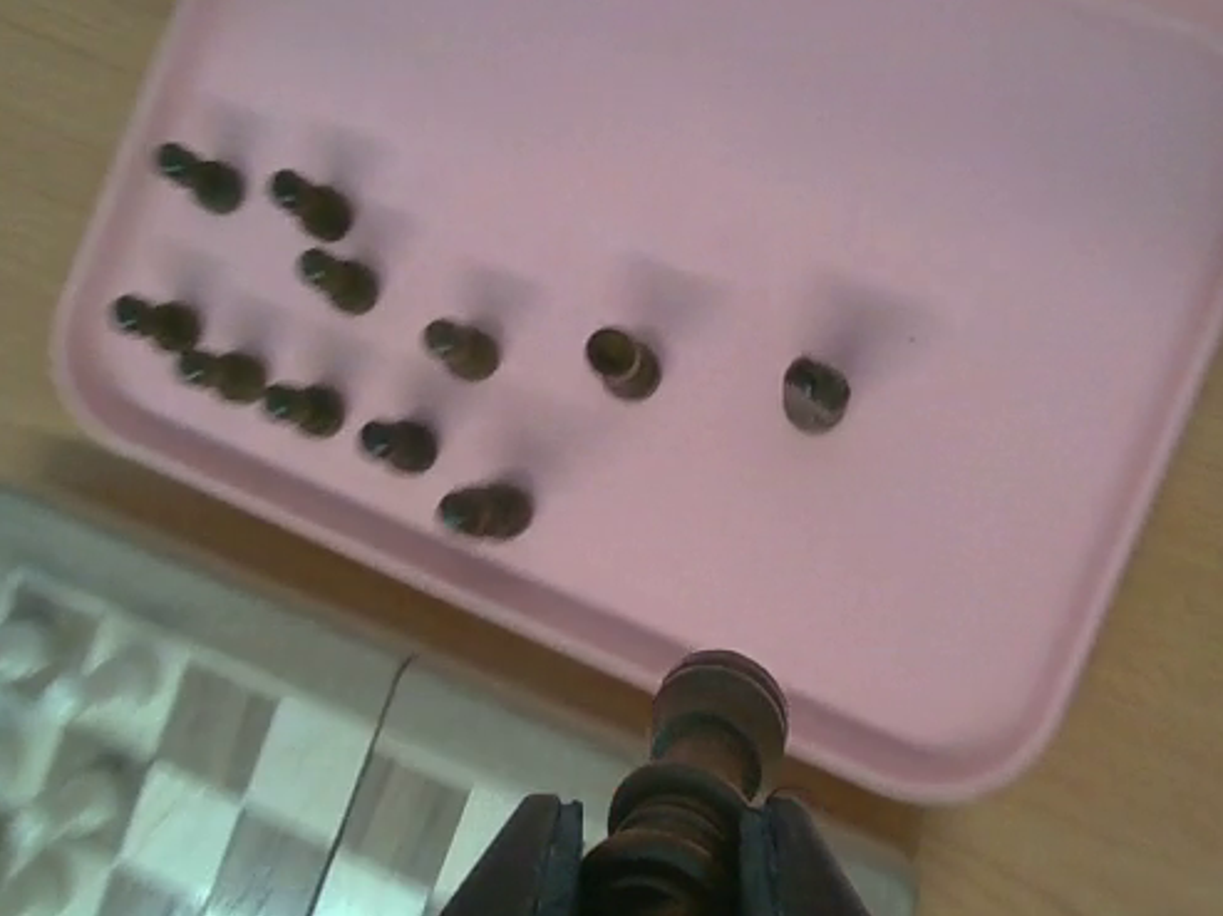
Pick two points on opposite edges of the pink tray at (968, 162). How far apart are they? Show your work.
True size ≈ 30.9 cm
Opposite edges: (174, 23), (1173, 439)
Size in the image = √((1173 - 174)² + (439 - 23)²) = 1082 px
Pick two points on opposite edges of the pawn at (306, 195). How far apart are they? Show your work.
True size ≈ 2.5 cm
Opposite edges: (283, 172), (344, 234)
Size in the image = √((344 - 283)² + (234 - 172)²) = 87 px
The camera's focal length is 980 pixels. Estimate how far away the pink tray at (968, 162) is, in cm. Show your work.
Distance from the camera = focal length · true size / size in the image = 980 · 30.9 / 1082 = 28.0 cm
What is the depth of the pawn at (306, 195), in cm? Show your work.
Distance from the camera = focal length · true size / size in the image = 980 · 2.5 / 87 = 28.2 cm
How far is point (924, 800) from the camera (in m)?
0.25
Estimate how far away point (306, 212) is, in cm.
27.1
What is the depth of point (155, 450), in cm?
28.7
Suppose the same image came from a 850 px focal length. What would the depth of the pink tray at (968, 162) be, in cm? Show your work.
Distance from the camera = focal length · true size / size in the image = 850 · 30.9 / 1082 = 24.3 cm
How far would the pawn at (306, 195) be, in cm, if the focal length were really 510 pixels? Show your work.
Distance from the camera = focal length · true size / size in the image = 510 · 2.5 / 87 = 14.7 cm
